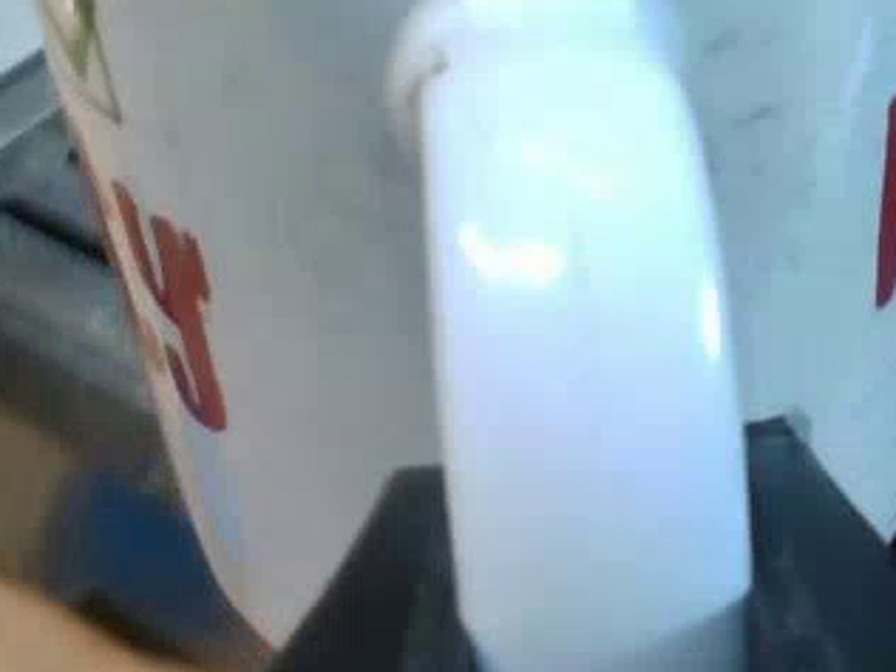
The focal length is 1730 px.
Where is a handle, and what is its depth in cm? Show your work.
Pixel: (579, 310)
Opposite edges: (443, 422), (732, 382)
Span in the image = √((732 - 443)² + (422 - 382)²) = 292 px
Real span ≈ 1.5 cm
Distance from the camera = focal length · real span / span in the image = 1730 · 1.5 / 292 = 8.9 cm
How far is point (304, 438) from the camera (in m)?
0.135
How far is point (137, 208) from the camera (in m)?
0.130
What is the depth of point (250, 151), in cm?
11.7
